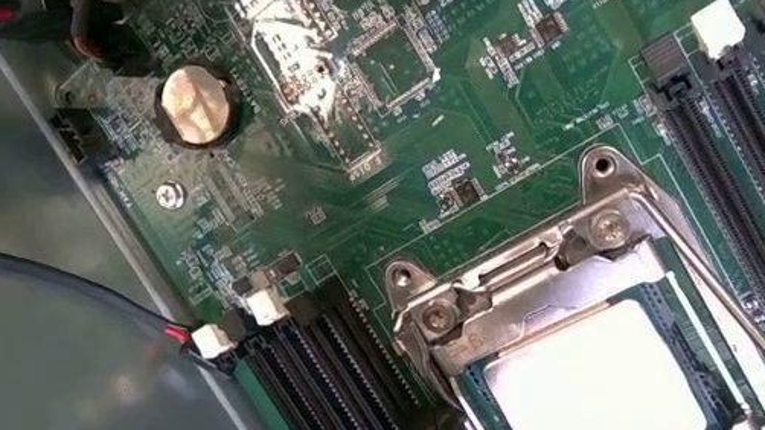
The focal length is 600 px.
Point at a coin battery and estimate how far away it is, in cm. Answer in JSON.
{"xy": [195, 104], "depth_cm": 15.6}
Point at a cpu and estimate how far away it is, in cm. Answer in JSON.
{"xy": [595, 391], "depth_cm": 14.6}
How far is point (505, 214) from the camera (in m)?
0.15
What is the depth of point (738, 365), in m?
0.14
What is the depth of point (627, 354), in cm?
14.2
